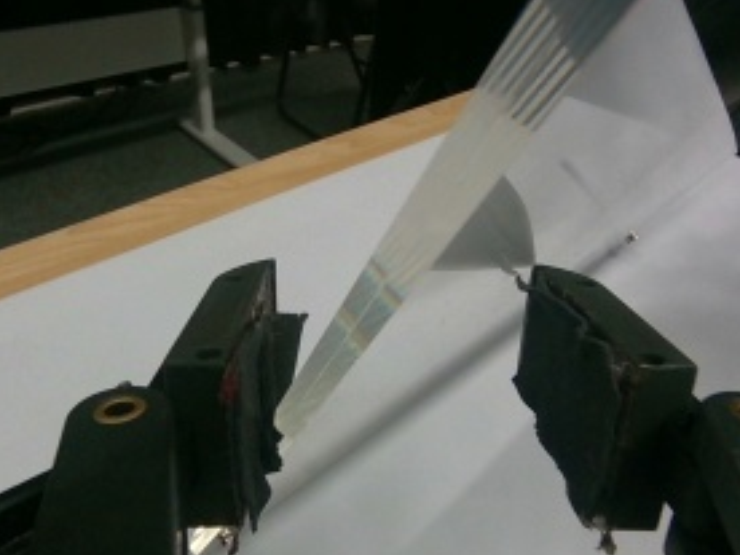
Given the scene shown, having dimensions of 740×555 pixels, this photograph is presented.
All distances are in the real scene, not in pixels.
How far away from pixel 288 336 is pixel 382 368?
18.9 cm

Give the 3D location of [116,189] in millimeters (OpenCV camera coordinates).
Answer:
(-714, -249, 1615)

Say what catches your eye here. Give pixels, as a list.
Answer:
- folder (583, 119)

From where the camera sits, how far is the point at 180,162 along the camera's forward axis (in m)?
1.78

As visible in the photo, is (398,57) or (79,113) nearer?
(398,57)

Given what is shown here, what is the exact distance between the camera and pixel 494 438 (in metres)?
0.26

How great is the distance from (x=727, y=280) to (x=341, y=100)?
203.7 cm

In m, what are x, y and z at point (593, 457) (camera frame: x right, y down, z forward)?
(0.030, 0.024, 0.079)

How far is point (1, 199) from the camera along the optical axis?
1.53 m

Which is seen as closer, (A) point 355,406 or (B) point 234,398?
(B) point 234,398

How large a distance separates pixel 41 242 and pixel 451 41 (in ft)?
3.84

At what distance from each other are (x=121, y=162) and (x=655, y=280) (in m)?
1.70

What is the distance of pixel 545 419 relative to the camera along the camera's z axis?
0.311 feet

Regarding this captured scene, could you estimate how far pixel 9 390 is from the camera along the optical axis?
10.03 inches

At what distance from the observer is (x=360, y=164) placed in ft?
1.49

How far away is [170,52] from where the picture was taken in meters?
1.72

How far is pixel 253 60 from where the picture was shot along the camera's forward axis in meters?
2.45

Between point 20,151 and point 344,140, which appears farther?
point 20,151
